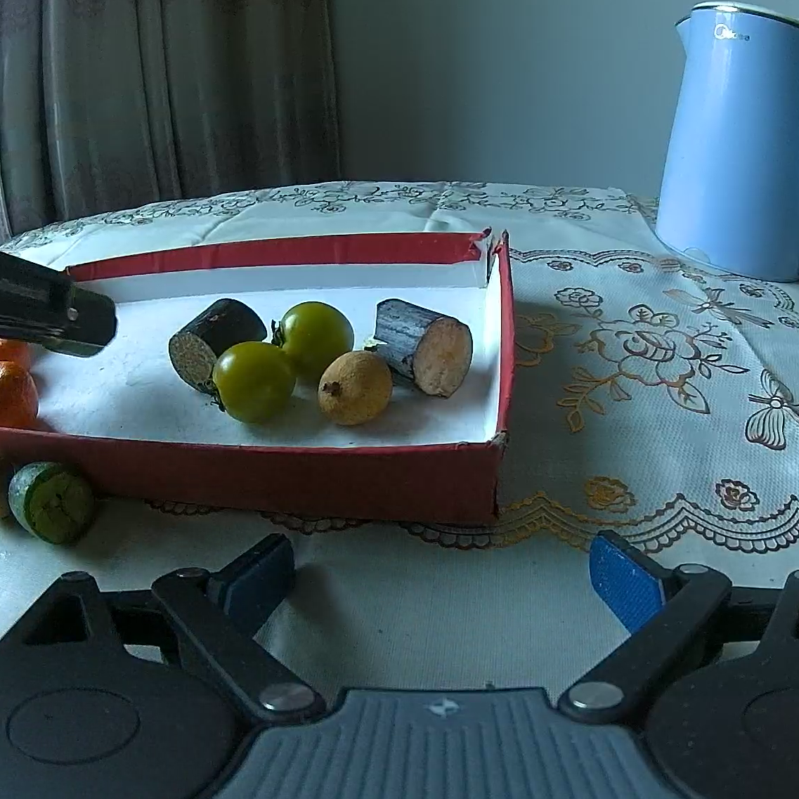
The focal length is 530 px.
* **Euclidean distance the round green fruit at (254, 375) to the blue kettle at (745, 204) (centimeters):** 37
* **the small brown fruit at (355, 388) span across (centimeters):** 3
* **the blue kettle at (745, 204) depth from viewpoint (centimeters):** 34
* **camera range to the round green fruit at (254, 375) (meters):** 0.19
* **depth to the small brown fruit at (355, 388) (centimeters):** 19
